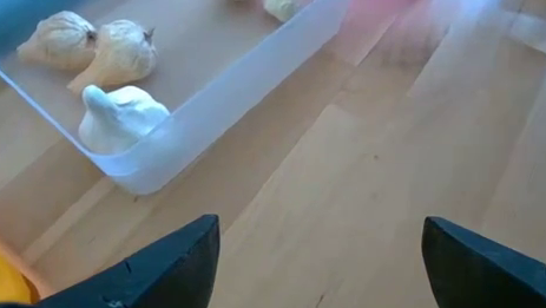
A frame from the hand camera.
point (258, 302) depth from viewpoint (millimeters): 224
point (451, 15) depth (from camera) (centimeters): 36.4
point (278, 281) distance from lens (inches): 9.1
